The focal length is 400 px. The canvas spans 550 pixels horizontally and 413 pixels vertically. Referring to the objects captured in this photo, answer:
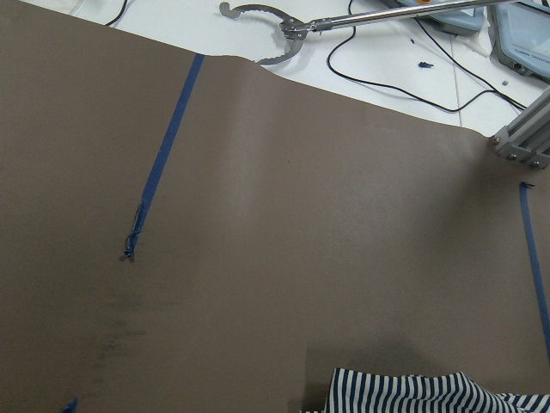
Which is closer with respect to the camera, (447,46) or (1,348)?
(1,348)

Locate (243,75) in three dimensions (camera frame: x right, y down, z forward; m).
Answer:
(-0.036, -0.150, 0.448)

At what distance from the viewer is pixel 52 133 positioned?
1.195ft

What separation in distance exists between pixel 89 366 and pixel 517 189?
472mm

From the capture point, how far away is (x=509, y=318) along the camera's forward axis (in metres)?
0.381

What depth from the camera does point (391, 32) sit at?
2.397 ft

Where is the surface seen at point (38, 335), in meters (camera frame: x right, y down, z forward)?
(-0.171, 0.091, 0.287)

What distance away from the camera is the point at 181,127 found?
399 millimetres

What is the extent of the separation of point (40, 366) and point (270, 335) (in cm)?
16.6

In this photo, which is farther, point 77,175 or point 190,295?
point 77,175

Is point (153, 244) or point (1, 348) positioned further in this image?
point (153, 244)

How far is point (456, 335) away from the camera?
35.9 cm

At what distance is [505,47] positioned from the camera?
2.439ft

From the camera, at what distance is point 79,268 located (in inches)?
12.40

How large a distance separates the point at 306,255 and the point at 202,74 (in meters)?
0.230

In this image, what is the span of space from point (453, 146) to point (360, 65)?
0.263 metres

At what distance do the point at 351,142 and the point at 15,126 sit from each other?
32.9 centimetres

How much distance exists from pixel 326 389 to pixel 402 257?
0.475 ft

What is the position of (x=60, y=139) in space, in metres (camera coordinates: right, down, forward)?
(-0.195, -0.063, 0.363)

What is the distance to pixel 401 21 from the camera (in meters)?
0.752

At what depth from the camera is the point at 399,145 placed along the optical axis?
45.4cm

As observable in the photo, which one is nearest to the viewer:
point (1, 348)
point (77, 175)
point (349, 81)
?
point (1, 348)

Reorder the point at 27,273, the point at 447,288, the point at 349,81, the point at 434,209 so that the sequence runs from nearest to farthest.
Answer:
the point at 27,273 < the point at 447,288 < the point at 434,209 < the point at 349,81
